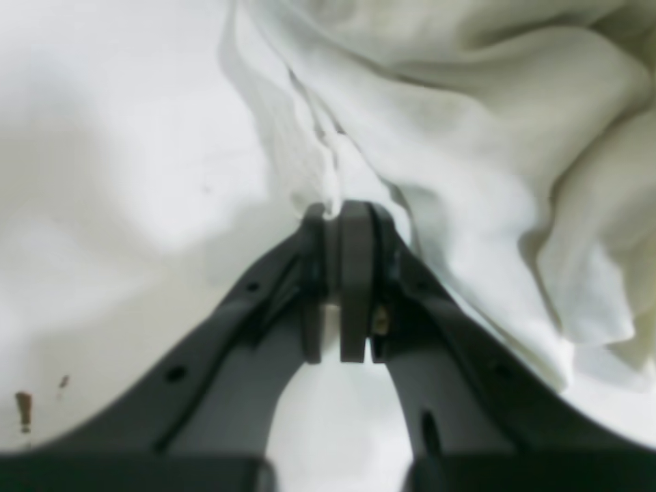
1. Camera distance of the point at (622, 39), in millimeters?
110 millimeters
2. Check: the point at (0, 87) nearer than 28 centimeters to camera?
yes
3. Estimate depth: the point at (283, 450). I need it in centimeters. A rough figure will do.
11 centimeters
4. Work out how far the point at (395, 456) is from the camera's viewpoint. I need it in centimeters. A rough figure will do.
11 centimeters
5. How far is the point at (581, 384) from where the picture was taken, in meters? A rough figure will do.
0.12 meters
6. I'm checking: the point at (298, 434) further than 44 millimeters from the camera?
yes
